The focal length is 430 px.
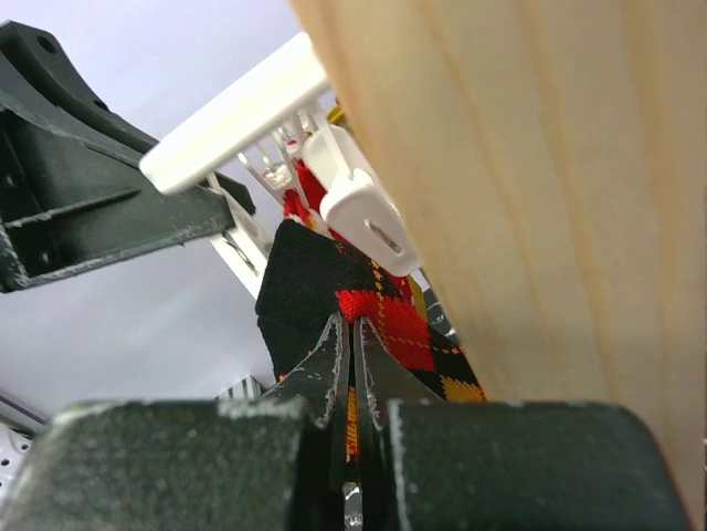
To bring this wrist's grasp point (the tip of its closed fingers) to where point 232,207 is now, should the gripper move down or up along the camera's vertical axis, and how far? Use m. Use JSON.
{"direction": "up", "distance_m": 0.044}

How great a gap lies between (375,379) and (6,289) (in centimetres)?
15.3

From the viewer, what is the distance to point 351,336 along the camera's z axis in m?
0.129

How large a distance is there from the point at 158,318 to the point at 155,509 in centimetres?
72.1

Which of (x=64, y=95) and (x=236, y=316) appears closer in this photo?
(x=64, y=95)

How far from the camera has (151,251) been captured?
0.165 metres

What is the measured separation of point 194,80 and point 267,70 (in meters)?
0.504

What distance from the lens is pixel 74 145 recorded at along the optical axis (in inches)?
6.18

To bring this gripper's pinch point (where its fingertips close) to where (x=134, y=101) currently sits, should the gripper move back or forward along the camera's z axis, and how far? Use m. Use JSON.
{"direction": "forward", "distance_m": 0.399}

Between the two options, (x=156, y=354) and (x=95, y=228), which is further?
(x=156, y=354)

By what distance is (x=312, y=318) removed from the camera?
0.165 meters

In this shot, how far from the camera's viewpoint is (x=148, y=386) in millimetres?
737

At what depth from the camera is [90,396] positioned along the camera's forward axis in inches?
28.23

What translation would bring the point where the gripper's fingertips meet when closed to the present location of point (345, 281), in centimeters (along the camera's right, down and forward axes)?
(-0.3, -1.5, 1.3)

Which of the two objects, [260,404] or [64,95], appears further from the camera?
[64,95]

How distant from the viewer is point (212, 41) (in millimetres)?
537

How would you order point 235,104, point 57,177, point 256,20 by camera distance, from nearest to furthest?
point 235,104 < point 57,177 < point 256,20

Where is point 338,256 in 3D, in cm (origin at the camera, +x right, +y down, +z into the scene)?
(-0.7, -0.5, 16.5)

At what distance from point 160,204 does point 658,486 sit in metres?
0.165

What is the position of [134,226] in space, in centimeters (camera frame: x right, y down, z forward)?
(-8.4, -1.7, 16.2)

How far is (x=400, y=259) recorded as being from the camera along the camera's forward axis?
13.9 centimetres

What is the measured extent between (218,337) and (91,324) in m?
0.190

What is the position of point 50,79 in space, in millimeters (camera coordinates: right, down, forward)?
(-125, -77, 173)

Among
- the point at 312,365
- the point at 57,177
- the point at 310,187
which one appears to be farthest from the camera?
the point at 310,187

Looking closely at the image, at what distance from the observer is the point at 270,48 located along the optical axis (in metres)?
0.554

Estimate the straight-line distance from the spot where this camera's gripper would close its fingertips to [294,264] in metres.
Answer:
0.034

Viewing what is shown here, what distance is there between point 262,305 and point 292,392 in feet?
0.274
